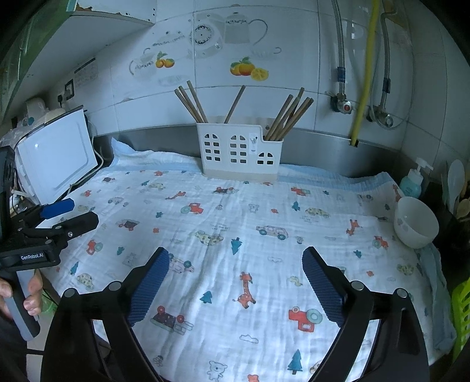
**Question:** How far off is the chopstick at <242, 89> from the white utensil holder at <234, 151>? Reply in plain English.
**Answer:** The distance from the white utensil holder at <234, 151> to the chopstick at <242, 89> is 17.6 centimetres.

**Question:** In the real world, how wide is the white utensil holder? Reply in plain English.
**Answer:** The estimated width of the white utensil holder is 18.7 centimetres.

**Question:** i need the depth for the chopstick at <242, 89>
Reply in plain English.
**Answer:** The chopstick at <242, 89> lies at roughly 40.1 centimetres from the camera.

